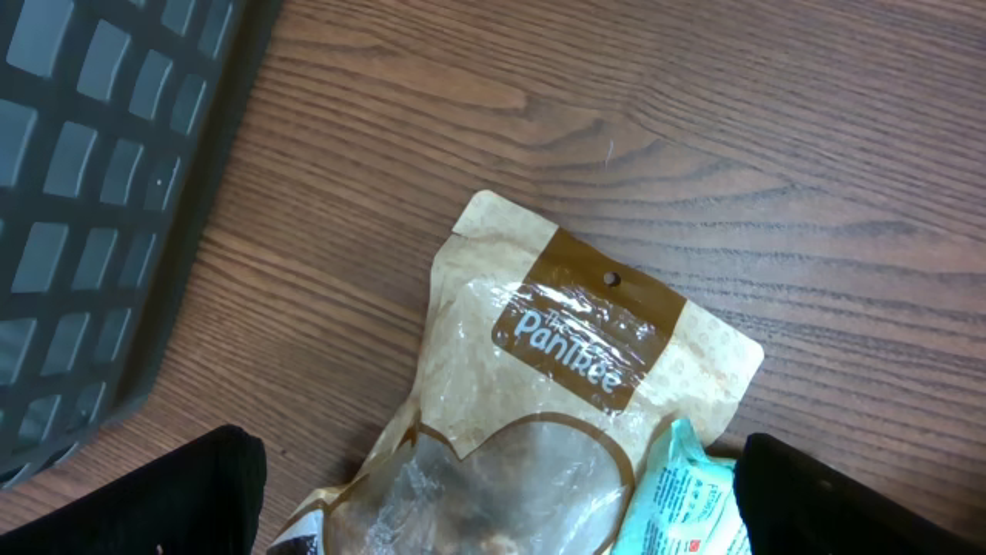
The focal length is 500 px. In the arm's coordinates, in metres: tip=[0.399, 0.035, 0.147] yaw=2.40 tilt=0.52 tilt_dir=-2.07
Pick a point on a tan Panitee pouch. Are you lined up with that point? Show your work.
Tan Panitee pouch: at (573, 355)
Where the gripper would land: (530, 367)
Error right in the image ≈ 0.019 m
Error up in the image ≈ 0.006 m
Image right, in the arm's axes = (cos(yaw), sin(yaw)) = (cos(2.40), sin(2.40)) = (-0.737, 0.675)
Image up, in the arm's axes = (-sin(yaw), cos(yaw)) = (-0.675, -0.737)
Move = error right × image right + error up × image up = 0.019 × (-0.737, 0.675) + 0.006 × (-0.675, -0.737) = (-0.018, 0.008) m
Target = tip + move = (0.399, 0.035) + (-0.018, 0.008) = (0.381, 0.043) m
Distance to move = √((-0.018)² + 0.008²) = 0.01970 m
Lined up (within 0.02 m)? 0.01970 < 0.02, so yes
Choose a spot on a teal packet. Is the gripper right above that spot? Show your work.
Teal packet: at (683, 518)
Where the gripper would land: (530, 367)
Error right in the image ≈ 0.064 m
Error up in the image ≈ -0.059 m
Image right, in the arm's axes = (cos(yaw), sin(yaw)) = (cos(2.40), sin(2.40)) = (-0.737, 0.675)
Image up, in the arm's axes = (-sin(yaw), cos(yaw)) = (-0.675, -0.737)
Move = error right × image right + error up × image up = 0.064 × (-0.737, 0.675) + (-0.059) × (-0.675, -0.737) = (-0.007, 0.087) m
Target = tip + move = (0.399, 0.035) + (-0.007, 0.087) = (0.392, 0.122) m
Distance to move = √((-0.007)² + 0.087²) = 0.087 m
Lined up (within 0.02 m)? 0.087 ≥ 0.02, so no
